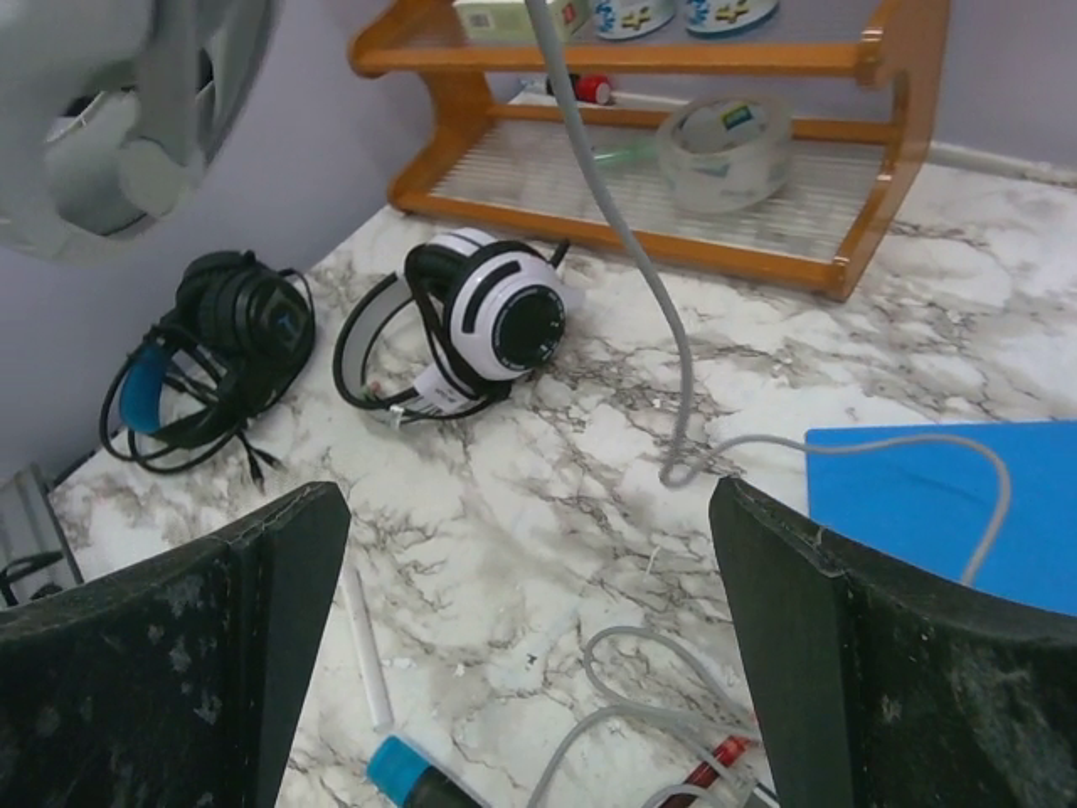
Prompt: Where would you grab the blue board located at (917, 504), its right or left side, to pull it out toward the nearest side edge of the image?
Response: right

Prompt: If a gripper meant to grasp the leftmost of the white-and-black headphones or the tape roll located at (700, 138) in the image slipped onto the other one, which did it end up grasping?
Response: the tape roll

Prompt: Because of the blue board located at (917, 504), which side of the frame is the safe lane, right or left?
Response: left

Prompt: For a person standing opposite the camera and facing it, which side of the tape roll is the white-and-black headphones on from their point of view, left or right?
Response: right

